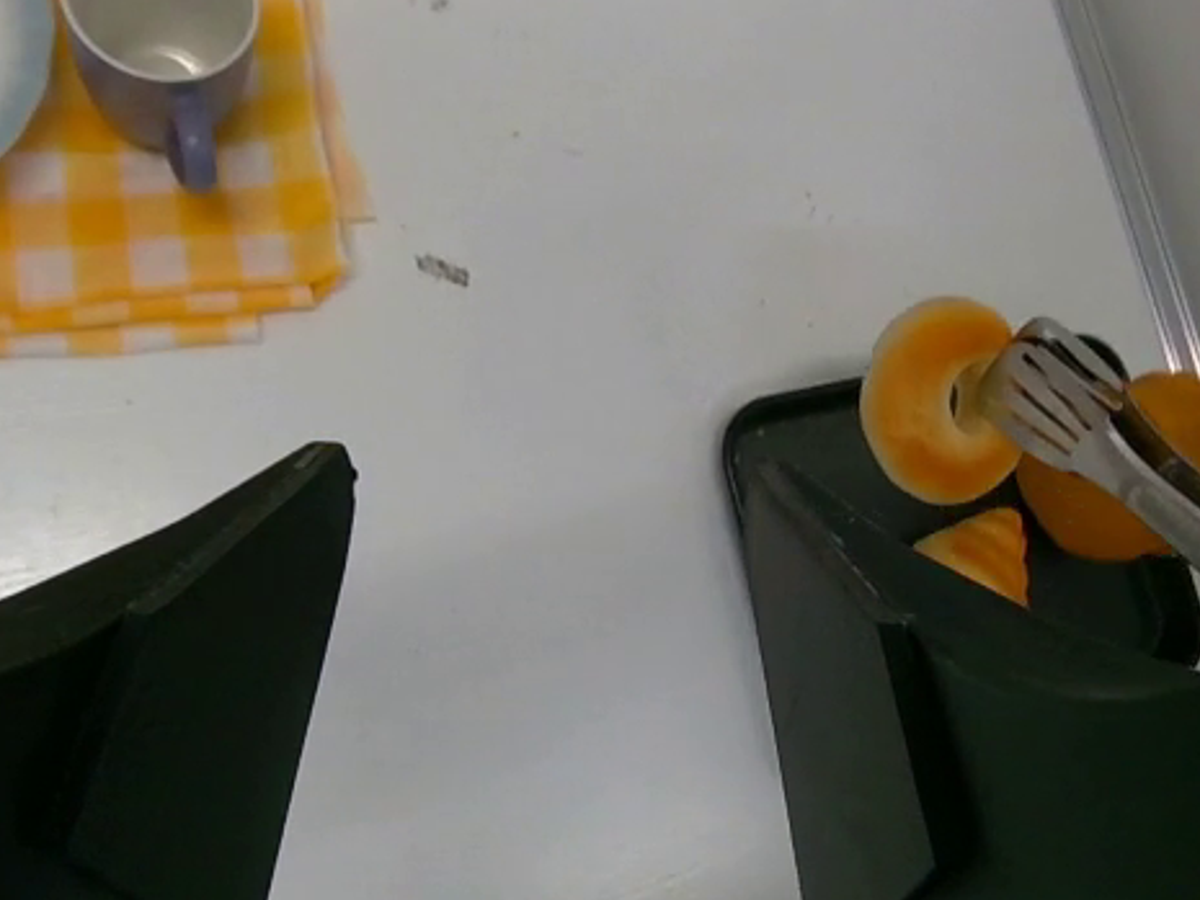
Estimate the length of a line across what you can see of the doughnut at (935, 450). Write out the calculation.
Real size ≈ 9.8 cm
Edges: (930, 300), (943, 504)
Size in pixels = √((943 - 930)² + (504 - 300)²) = 204 px
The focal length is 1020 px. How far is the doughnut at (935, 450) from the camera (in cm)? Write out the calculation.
Distance = focal length · real size / size in pixels = 1020 · 9.8 / 204 = 49.0 cm
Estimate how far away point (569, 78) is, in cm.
62.9
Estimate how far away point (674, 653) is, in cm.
56.6
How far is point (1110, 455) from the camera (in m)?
0.435
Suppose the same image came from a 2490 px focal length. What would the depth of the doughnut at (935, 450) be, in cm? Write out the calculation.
Distance = focal length · real size / size in pixels = 2490 · 9.8 / 204 = 119.6 cm
